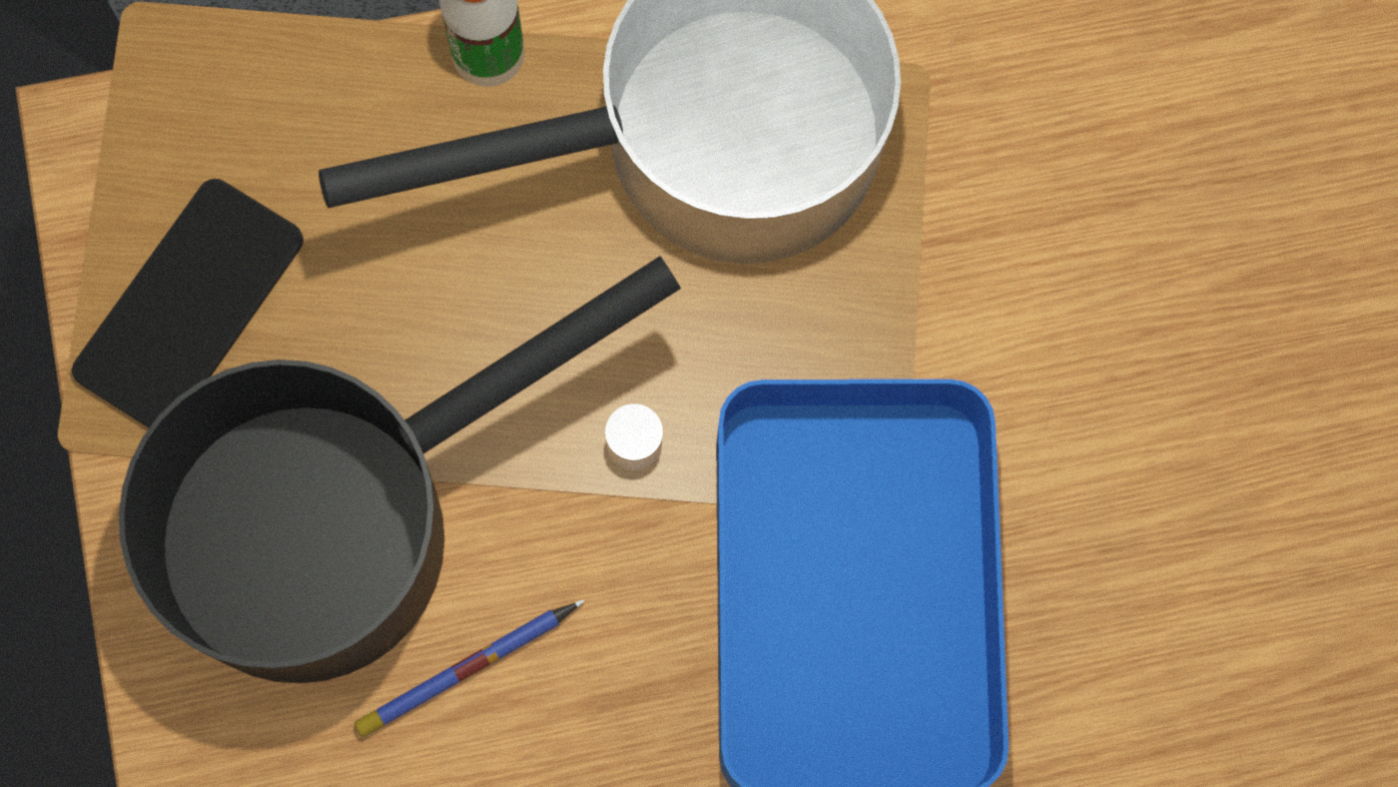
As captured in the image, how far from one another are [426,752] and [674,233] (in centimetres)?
33.6

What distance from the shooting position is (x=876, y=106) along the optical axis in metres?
1.358

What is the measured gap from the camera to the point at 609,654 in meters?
1.293

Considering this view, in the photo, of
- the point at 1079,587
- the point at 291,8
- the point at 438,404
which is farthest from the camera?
the point at 291,8

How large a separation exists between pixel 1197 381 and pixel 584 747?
42.4 cm

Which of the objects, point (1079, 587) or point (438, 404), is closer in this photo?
point (438, 404)

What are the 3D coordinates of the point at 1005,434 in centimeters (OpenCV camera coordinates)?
(18.2, 2.5, 132.9)

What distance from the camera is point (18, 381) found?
204.7 cm

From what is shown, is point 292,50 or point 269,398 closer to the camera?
point 269,398

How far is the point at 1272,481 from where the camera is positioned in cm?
132.5

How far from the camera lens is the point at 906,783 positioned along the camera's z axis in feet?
4.179

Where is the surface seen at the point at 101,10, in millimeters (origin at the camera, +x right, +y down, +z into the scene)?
(-571, -366, 2136)

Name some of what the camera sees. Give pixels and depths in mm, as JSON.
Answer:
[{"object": "pen", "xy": [462, 669], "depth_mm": 1279}, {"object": "cylinder", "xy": [634, 436], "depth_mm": 1292}]

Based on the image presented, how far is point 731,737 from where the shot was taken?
50.33 inches

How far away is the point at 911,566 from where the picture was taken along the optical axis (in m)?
1.304

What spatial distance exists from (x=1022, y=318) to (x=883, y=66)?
0.568 ft

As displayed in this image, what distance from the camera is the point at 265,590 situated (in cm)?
129.3

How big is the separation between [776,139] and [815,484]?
0.708 feet
